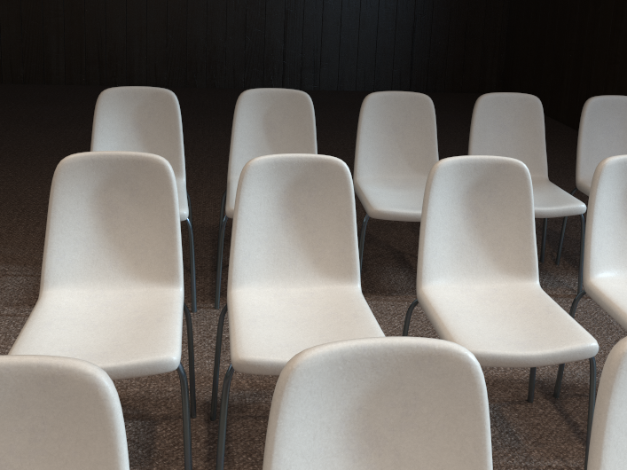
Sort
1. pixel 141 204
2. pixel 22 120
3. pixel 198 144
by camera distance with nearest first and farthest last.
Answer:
pixel 141 204, pixel 198 144, pixel 22 120

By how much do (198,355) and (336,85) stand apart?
6.11 metres

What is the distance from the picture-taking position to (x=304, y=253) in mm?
2603

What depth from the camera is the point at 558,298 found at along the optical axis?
3.73m

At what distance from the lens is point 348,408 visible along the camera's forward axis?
4.60 feet

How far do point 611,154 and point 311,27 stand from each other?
517 cm

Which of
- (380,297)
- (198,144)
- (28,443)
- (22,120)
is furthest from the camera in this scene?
(22,120)

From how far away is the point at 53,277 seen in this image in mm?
2482

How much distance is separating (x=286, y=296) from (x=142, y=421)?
2.12 feet

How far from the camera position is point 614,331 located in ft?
11.3

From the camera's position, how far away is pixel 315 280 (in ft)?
8.54

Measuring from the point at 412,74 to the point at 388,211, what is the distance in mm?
5827

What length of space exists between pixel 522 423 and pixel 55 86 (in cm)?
689

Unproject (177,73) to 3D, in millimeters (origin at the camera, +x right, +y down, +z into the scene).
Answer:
(-1505, -1784, 8506)

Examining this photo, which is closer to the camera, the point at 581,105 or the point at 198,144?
the point at 198,144

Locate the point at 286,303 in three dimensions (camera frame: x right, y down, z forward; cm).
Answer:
(-9, 21, 252)

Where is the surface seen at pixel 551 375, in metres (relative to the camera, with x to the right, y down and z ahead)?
(0.91, 0.53, 3.07)

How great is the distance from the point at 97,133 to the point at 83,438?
7.99 ft

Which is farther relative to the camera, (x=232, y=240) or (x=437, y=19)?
(x=437, y=19)

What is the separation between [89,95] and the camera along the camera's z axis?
7905mm

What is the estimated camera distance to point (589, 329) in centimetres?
344

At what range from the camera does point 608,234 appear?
275cm

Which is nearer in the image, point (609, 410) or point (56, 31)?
point (609, 410)
